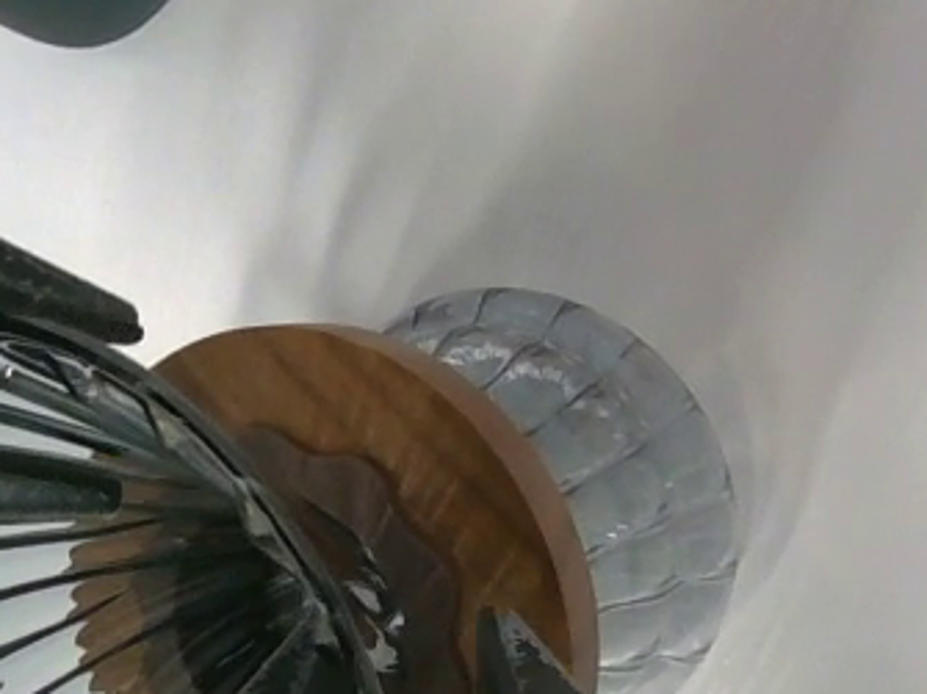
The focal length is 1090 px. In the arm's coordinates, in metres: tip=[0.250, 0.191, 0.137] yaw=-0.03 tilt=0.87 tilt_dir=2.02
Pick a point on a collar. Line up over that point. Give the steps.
Collar: pixel (380, 432)
Going straight down, the gripper lands at: (458, 611)
Gap right in the image ≈ -0.013 m
Gap up in the image ≈ 0.026 m
Image right, in the arm's axes = (cos(yaw), sin(yaw)) = (cos(-0.03), sin(-0.03)) = (1.000, -0.030)
Image up, in the arm's axes = (-sin(yaw), cos(yaw)) = (0.030, 1.000)
Move = gap right * image right + gap up * image up = -0.013 * (1.000, -0.030) + 0.026 * (0.030, 1.000) = (-0.012, 0.026) m
Goal = tip + move = (0.250, 0.191) + (-0.012, 0.026) = (0.238, 0.217) m
Length of the move = sqrt((-0.012)^2 + 0.026^2) = 0.029 m
Lined up before moving (within 0.02 m)? 0.029 >= 0.02, so no
